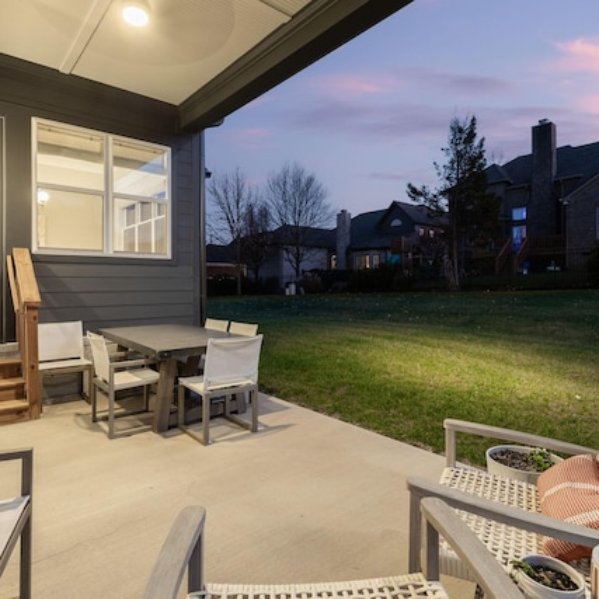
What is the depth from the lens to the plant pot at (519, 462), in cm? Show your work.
Edge pixels: (486, 450), (552, 466)
Physical size across the line of sight ~ 33.7 cm
Size in the image = sqrt((552 - 486)**2 + (466 - 450)**2) = 68 px
Focal length ~ 430 px
Distance = focal length * physical size / size in the image = 430 * 33.7 / 68 = 213.1 cm
